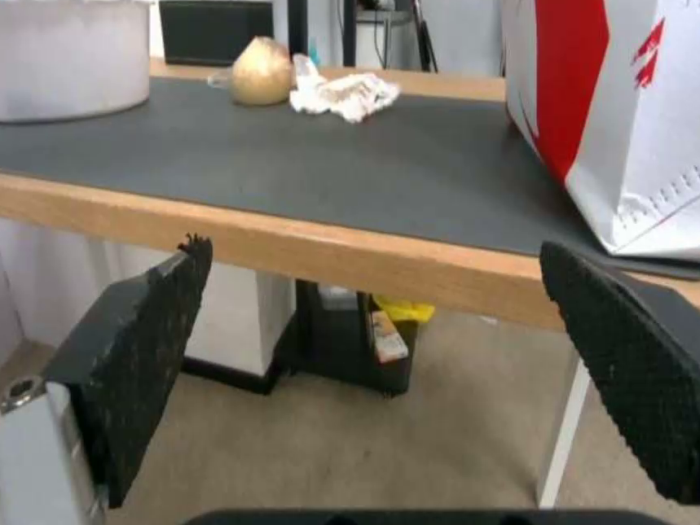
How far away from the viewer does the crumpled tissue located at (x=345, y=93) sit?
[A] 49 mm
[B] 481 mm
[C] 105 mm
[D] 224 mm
[B] 481 mm

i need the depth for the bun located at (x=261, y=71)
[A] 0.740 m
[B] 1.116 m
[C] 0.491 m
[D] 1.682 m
[C] 0.491 m

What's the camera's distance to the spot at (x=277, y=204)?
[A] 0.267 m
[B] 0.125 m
[A] 0.267 m

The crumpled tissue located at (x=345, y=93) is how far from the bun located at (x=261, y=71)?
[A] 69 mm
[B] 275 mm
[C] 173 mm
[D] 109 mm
[D] 109 mm

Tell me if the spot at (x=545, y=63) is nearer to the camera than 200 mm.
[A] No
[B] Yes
[A] No

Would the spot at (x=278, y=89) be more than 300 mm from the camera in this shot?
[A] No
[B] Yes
[B] Yes

